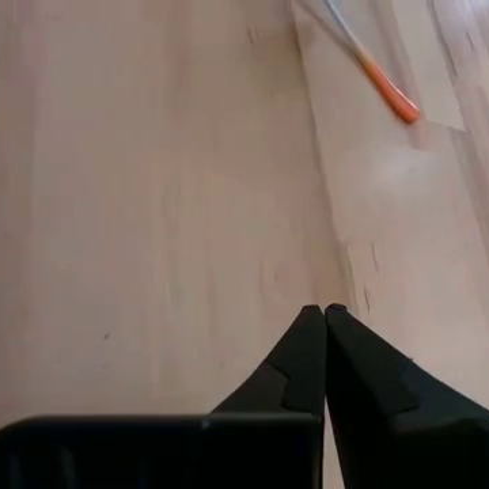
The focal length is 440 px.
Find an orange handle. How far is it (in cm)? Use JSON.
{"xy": [405, 109], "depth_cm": 26.9}
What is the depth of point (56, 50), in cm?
16.7
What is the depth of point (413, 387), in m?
0.066
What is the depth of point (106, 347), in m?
0.138
